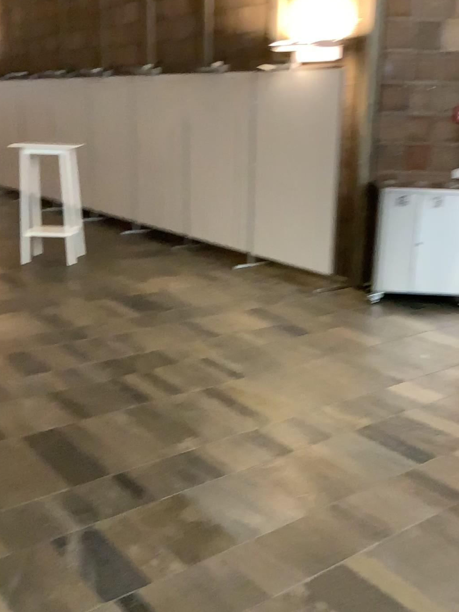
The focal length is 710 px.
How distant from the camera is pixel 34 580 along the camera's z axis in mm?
2438

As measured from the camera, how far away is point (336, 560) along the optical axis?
256cm

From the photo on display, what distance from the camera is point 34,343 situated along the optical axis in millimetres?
4871

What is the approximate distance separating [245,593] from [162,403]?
1663 mm

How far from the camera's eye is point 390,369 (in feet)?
14.7

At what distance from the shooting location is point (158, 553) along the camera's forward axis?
8.50 feet

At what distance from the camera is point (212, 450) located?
11.2 ft

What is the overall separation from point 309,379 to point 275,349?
0.57 m

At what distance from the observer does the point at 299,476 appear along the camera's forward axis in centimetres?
317

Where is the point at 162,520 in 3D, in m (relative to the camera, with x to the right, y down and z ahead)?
(-0.26, 0.84, 2.81)

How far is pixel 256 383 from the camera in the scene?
4239mm

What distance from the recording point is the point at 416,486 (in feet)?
10.1

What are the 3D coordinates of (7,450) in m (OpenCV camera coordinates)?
(-1.03, 0.67, 3.38)

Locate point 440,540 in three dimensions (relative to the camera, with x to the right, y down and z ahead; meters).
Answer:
(0.80, 0.90, 2.69)
